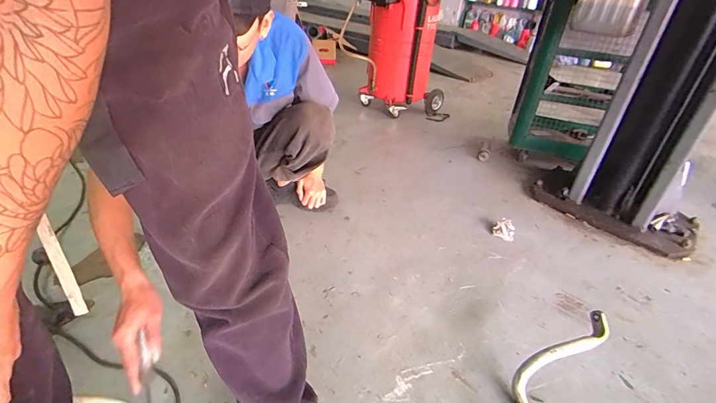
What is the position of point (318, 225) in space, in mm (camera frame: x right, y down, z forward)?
(-135, 81, 1270)

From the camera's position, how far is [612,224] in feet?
4.669

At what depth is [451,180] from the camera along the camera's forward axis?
1622mm

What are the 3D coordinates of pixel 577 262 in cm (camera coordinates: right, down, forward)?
(74.0, 20.7, 124.8)

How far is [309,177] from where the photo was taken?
129.1 centimetres

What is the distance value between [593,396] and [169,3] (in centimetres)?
104.5

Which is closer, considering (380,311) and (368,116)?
(380,311)

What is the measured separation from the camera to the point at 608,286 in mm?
1129

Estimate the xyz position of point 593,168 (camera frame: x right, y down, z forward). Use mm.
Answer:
(877, -122, 1378)

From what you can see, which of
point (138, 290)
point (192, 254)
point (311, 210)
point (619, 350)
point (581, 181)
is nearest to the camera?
point (192, 254)

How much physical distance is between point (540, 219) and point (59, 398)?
145.3cm

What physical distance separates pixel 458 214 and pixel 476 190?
0.220 meters

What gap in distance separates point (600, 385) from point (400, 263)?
0.565 metres

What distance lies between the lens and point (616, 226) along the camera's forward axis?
1.404 metres

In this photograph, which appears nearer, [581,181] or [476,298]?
[476,298]

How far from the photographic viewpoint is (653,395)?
829mm

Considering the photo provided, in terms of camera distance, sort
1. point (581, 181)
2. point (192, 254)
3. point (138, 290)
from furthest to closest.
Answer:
point (581, 181)
point (138, 290)
point (192, 254)

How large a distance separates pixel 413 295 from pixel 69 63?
0.950 m

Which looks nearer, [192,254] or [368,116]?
[192,254]

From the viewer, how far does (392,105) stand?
2.167m

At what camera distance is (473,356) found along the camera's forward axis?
34.48 inches

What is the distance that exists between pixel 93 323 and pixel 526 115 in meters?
1.702

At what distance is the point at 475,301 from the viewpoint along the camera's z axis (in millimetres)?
1032
